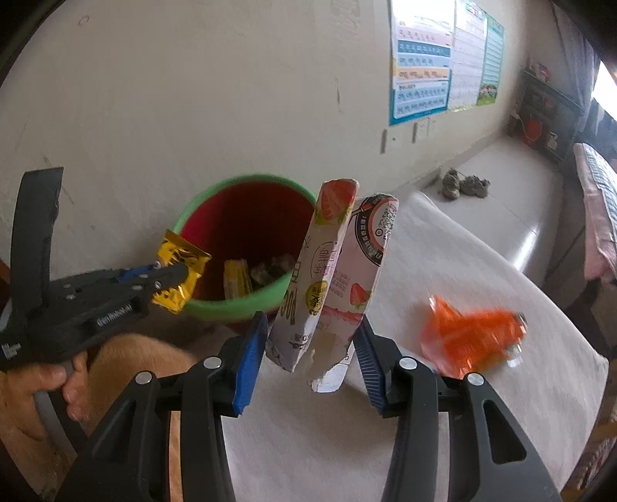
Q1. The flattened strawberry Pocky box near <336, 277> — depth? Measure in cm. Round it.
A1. 10

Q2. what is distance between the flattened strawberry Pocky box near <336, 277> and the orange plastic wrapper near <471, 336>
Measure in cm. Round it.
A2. 17

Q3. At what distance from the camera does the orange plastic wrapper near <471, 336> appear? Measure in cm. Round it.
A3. 18

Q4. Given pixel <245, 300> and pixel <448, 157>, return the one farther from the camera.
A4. pixel <448, 157>

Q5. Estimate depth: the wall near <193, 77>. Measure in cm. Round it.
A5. 27

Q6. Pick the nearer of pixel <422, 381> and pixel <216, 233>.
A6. pixel <422, 381>

